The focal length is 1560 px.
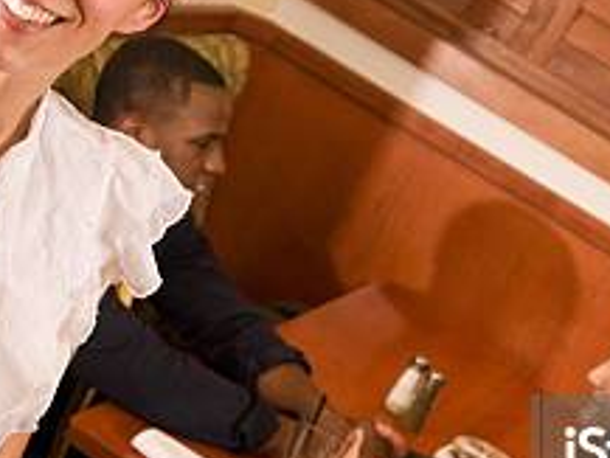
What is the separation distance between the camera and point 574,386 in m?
3.52

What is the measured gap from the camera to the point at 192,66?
283 centimetres

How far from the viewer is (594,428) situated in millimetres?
2537

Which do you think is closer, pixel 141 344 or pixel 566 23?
pixel 141 344

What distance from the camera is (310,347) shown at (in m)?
3.06

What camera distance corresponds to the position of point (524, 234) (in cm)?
355

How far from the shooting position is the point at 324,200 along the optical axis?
374 cm

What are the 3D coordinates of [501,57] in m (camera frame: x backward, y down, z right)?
(-3.54, -0.39, 0.45)

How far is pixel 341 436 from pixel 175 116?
2.24 feet

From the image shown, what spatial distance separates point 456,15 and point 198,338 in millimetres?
1099

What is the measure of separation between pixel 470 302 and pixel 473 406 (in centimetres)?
53

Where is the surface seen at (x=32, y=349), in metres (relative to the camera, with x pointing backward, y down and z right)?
(-1.56, 0.12, -0.27)

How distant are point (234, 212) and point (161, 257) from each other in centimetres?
85

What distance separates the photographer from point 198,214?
3172 mm

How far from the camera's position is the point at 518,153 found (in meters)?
3.53

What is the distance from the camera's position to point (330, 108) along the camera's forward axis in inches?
145

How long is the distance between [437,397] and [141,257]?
1.36 m

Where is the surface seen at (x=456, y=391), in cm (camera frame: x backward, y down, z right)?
(-319, 34, 31)

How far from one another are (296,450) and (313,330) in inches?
30.6
